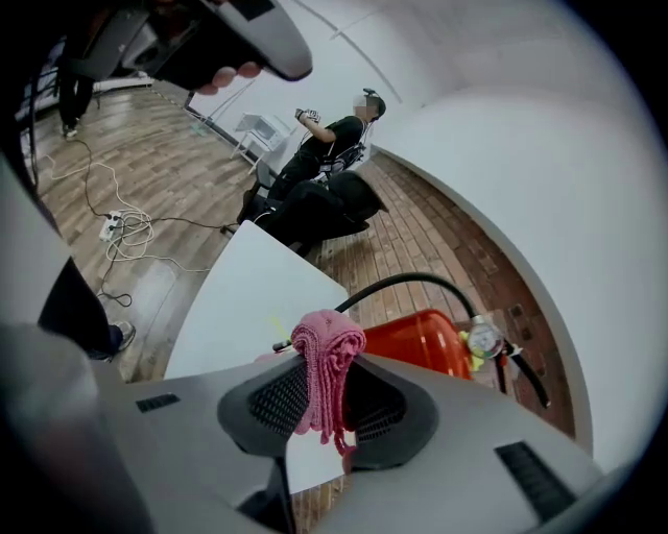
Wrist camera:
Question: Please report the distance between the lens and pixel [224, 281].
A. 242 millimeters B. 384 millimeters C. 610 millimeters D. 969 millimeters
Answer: B.

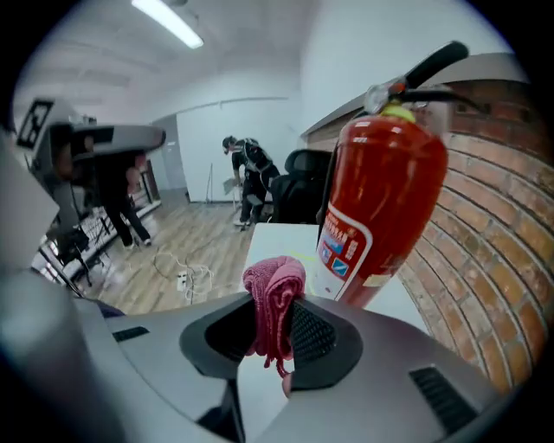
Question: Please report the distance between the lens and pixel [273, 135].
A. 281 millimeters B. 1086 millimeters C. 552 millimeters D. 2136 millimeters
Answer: D.

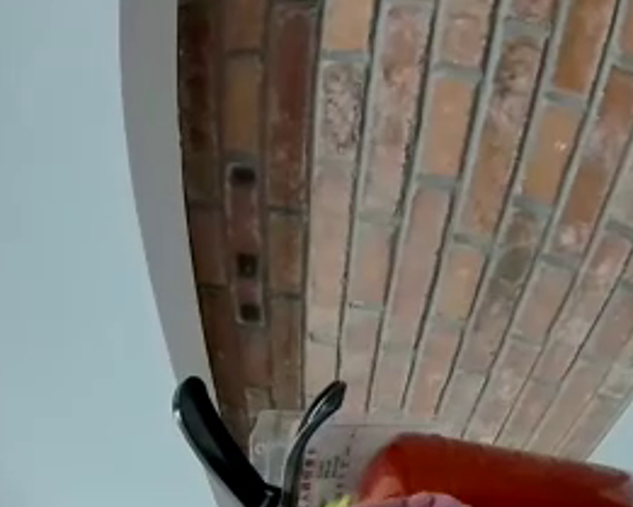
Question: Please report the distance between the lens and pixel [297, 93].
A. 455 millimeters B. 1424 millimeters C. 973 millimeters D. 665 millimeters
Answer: A.

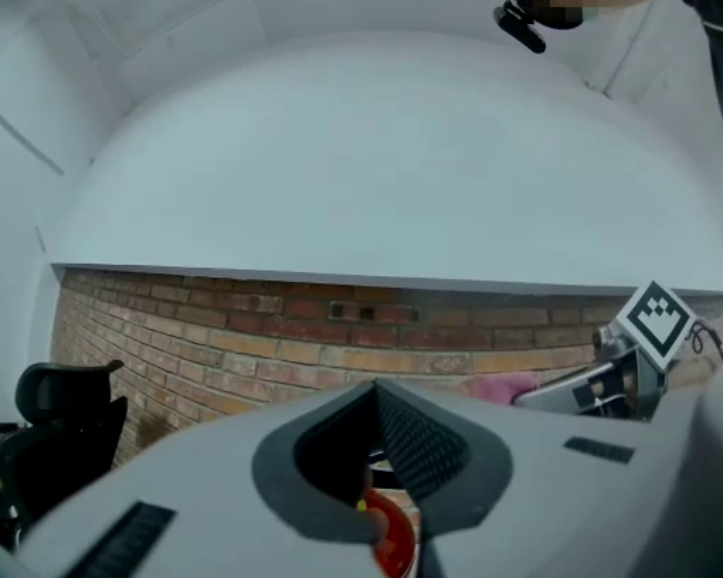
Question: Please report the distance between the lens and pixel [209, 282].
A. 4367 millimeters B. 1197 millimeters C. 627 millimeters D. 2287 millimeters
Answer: C.

